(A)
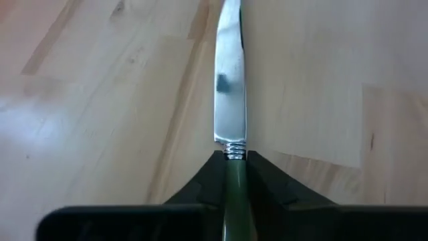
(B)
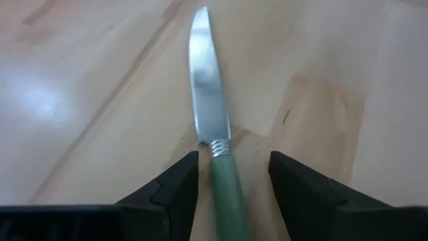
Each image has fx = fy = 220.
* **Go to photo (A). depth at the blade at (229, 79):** 9.7 centimeters
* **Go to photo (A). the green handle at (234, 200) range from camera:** 8.3 centimeters
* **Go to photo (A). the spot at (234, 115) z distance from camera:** 9.2 centimeters
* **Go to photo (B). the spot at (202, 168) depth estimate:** 11.3 centimeters
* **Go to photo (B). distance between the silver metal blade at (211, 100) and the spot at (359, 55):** 10.0 centimeters
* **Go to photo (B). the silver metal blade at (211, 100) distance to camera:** 12.5 centimeters
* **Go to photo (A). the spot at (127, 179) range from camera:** 9.8 centimeters
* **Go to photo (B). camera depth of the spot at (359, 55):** 13.7 centimeters
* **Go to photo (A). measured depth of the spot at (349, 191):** 8.5 centimeters
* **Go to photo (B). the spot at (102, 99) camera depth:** 13.6 centimeters
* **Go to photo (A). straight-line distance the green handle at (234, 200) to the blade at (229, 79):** 5.1 centimeters
